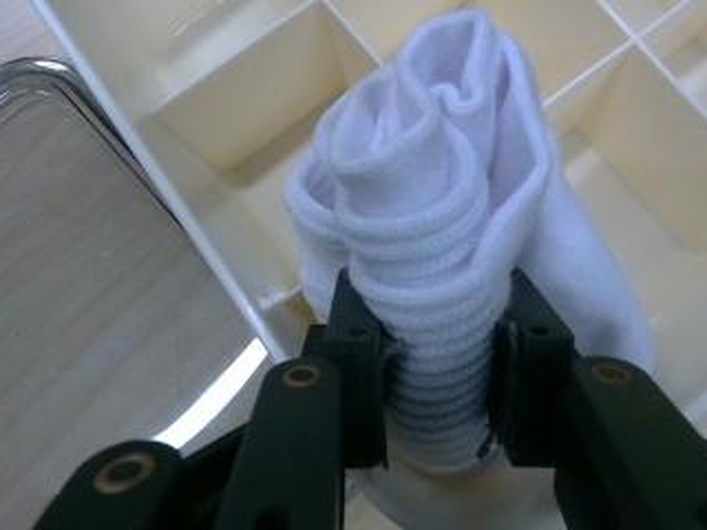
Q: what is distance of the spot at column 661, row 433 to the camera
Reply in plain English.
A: It's 2.1 inches away.
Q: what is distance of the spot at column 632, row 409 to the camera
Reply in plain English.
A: It's 2.3 inches away.
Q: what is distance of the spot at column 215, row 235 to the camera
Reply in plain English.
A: It's 4.1 inches away.
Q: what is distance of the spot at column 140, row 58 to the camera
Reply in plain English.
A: It's 7.0 inches away.
